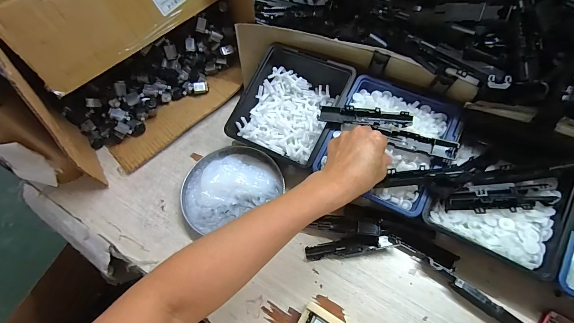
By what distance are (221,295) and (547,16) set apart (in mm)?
443

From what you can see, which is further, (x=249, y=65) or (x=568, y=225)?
(x=249, y=65)

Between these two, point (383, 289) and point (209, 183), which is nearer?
point (383, 289)

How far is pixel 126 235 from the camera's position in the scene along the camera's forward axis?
16.43 inches

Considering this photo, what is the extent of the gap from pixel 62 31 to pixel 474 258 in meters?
0.581

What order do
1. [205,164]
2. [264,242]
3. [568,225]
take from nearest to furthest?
[264,242], [568,225], [205,164]

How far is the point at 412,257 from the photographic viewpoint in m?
0.390

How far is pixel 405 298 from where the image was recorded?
36.2cm

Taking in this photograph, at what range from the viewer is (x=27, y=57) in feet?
1.137

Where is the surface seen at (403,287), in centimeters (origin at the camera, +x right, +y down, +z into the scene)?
(14.2, 15.4, 36.9)

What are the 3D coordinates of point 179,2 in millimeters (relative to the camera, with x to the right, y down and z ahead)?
(-155, -228, 432)

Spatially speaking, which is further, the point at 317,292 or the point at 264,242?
the point at 317,292

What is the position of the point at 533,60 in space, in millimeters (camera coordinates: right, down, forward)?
(272, -112, 332)

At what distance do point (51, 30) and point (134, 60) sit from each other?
152 millimetres

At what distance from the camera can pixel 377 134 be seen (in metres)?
0.329

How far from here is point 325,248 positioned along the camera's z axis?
391mm

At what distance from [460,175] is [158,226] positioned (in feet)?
1.312

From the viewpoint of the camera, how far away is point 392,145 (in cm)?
38.5

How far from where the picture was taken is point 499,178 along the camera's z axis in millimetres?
375

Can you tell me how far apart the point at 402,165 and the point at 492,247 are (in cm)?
13.7

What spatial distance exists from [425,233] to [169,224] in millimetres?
349

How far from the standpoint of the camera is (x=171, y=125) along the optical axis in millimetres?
496

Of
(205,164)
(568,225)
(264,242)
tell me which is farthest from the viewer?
(205,164)
